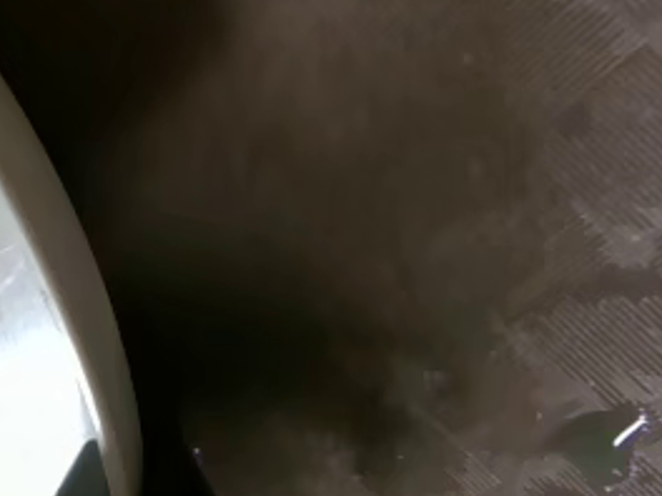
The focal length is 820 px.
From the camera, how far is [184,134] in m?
0.08

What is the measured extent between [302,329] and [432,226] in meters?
0.02

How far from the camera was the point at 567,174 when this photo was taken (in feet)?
0.24

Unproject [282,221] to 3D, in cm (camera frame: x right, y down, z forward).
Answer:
(-0.5, -0.3, 8.0)

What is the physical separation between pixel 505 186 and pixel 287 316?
0.03 m

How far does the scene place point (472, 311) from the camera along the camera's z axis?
0.264ft

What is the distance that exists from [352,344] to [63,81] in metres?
0.04

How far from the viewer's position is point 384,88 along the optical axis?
73 millimetres

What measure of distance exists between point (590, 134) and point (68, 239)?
4.7 cm

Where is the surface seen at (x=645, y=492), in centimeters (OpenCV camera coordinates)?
(2.8, 2.2, 8.6)

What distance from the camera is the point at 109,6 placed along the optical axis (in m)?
0.07

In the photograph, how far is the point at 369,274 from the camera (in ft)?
0.27

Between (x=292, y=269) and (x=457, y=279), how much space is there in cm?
1.5

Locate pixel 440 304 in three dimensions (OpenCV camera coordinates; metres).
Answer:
(0.010, 0.005, 0.081)

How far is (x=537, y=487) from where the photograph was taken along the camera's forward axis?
0.287 ft

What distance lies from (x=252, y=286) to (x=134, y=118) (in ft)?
0.07

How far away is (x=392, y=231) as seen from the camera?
7.8 centimetres

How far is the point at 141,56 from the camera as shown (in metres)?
0.07
